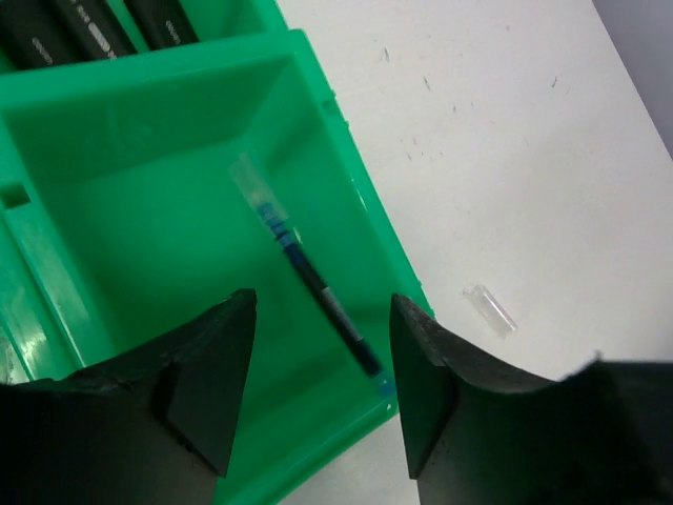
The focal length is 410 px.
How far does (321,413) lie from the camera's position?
0.19 metres

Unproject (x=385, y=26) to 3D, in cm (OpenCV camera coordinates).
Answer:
(3.6, -17.0, 30.4)

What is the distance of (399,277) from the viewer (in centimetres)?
17.1

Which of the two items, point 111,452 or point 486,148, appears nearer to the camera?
point 111,452

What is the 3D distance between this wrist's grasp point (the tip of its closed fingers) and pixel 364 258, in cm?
4.3

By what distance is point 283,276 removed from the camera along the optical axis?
0.749ft

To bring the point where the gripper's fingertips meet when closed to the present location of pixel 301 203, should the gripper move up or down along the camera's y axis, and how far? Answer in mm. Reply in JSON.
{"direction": "up", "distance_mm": 44}

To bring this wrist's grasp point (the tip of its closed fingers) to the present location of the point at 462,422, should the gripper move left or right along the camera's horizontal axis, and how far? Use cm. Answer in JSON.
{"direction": "right", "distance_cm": 2.5}

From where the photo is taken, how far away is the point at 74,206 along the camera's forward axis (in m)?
0.19

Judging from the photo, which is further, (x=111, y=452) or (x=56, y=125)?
(x=56, y=125)

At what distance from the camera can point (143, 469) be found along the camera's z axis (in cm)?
7.0

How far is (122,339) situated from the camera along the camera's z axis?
188mm

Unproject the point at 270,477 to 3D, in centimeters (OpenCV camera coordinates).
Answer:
(-2.7, 8.9, 16.6)

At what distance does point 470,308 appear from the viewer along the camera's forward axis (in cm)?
28.3

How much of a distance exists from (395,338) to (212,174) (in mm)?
141

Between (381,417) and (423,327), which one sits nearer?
(423,327)

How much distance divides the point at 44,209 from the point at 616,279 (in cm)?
40.7

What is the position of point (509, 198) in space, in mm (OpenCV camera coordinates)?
(135, -45, 321)

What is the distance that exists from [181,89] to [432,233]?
184 mm

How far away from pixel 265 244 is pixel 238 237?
0.050 ft

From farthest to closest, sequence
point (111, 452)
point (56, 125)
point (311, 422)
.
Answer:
point (311, 422)
point (56, 125)
point (111, 452)

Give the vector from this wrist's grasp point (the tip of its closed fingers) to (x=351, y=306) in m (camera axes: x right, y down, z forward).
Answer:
(0.014, 0.009, 0.064)

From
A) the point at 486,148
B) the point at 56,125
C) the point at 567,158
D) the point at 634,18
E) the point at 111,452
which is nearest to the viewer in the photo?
the point at 111,452

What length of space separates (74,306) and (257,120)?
13.0 cm

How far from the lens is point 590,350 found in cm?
32.4

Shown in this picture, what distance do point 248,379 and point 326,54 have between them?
0.21 meters

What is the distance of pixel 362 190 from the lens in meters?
0.17
